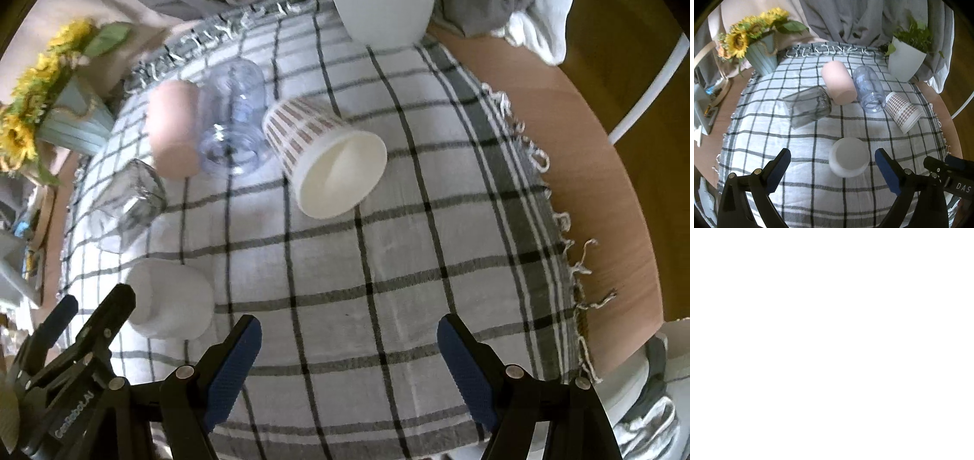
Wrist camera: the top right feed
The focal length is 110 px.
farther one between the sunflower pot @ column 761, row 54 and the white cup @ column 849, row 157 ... the sunflower pot
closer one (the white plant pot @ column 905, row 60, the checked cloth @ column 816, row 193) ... the checked cloth
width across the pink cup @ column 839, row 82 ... 2.5 inches
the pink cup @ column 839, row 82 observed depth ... 9.1 inches
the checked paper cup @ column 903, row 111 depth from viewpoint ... 7.8 inches
